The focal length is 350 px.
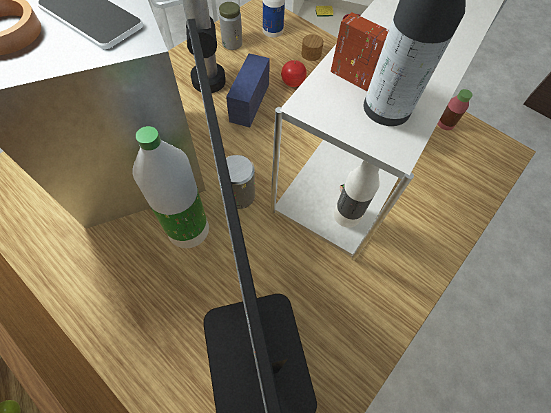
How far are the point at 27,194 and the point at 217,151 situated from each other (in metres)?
0.711

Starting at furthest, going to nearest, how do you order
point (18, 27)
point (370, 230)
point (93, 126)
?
point (370, 230) > point (93, 126) > point (18, 27)

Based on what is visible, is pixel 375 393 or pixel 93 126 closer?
pixel 93 126

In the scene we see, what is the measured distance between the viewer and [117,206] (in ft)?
2.371

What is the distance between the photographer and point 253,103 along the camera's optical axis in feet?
2.807

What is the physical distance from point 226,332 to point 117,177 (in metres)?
0.352

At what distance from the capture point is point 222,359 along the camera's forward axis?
2.044 feet

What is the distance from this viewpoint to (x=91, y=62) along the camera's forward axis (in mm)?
461

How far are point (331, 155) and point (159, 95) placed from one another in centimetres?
44.3

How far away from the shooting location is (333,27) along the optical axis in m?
1.931

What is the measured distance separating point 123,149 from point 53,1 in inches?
8.98

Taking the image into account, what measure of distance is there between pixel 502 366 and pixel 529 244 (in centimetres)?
58.4

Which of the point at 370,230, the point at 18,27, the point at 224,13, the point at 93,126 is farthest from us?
the point at 224,13

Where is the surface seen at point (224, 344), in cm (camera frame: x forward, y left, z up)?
(63.5, 9.2, -25.2)

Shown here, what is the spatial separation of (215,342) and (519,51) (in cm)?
262.2

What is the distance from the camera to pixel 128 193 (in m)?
0.701

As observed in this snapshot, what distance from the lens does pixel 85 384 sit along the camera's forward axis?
53.1 centimetres

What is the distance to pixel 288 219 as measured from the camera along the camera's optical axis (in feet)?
2.525

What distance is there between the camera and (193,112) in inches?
35.86

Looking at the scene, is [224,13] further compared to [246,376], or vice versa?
[224,13]

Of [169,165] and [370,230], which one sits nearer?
[169,165]

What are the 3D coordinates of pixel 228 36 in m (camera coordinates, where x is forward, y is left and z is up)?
(0.988, 0.134, 0.481)

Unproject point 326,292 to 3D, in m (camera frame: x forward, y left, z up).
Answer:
(0.697, -0.103, -0.173)
